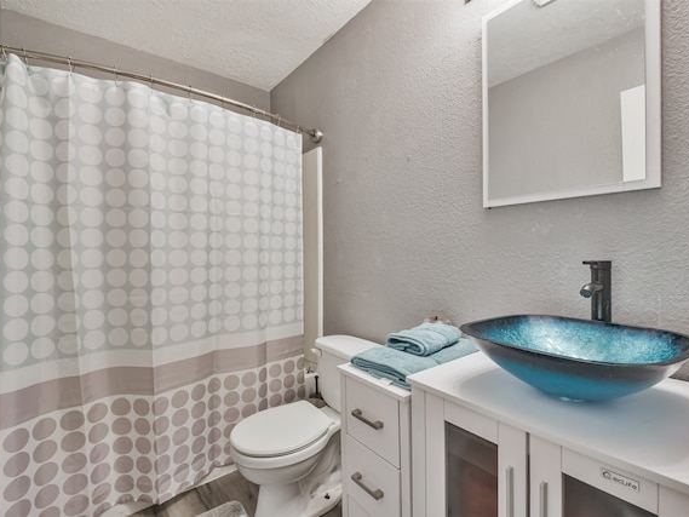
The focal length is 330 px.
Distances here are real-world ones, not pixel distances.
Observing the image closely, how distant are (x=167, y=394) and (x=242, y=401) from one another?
14.9 inches

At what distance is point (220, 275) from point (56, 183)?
28.8 inches

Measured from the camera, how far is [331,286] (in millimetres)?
2010

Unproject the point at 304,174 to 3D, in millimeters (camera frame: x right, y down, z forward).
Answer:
(-260, -555, 2173)

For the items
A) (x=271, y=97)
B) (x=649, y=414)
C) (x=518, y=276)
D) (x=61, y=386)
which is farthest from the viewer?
(x=271, y=97)

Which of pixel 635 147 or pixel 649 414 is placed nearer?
pixel 649 414

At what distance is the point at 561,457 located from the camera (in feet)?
1.93

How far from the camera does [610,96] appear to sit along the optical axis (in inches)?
35.5

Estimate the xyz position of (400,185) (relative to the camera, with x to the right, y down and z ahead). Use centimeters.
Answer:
(27, -35, 154)

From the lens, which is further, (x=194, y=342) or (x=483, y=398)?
(x=194, y=342)

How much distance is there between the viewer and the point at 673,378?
824mm

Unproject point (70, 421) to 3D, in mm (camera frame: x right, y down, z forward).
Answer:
(-1114, 668, 1373)

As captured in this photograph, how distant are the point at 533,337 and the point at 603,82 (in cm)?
77

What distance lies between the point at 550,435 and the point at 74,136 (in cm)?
185

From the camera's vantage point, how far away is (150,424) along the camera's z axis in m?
1.48

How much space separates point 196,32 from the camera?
1.89 meters

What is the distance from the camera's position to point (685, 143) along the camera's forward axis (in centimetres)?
80

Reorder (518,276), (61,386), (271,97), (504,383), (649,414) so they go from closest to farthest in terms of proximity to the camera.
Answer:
(649,414), (504,383), (518,276), (61,386), (271,97)

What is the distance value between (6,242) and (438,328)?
1583 millimetres

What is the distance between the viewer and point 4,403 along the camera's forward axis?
1.22 meters

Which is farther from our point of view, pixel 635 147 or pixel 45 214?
pixel 45 214

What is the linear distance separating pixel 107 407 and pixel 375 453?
47.4 inches

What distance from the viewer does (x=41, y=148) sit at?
1.32 m
